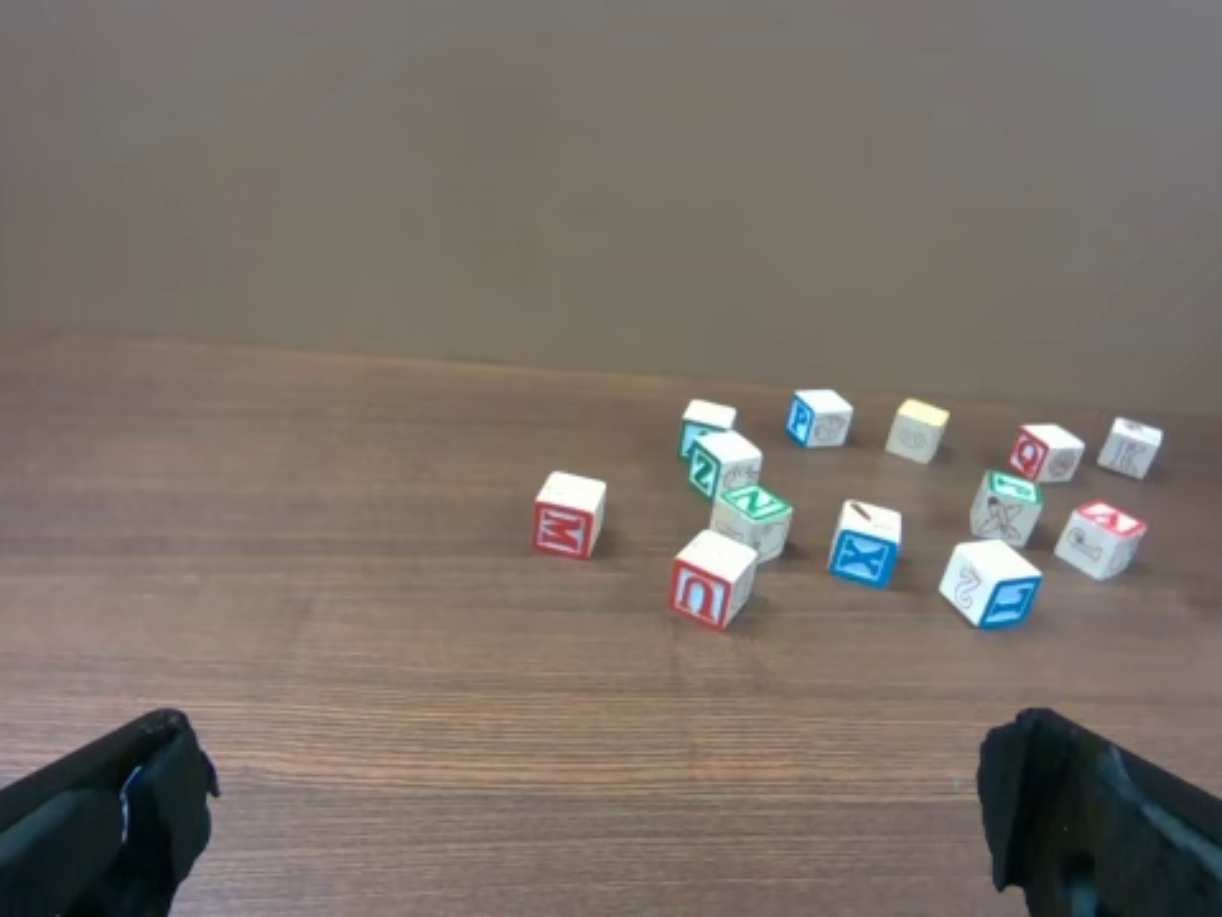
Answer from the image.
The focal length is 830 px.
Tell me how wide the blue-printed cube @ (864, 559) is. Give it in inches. 1.2
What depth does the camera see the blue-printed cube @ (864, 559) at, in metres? 0.422
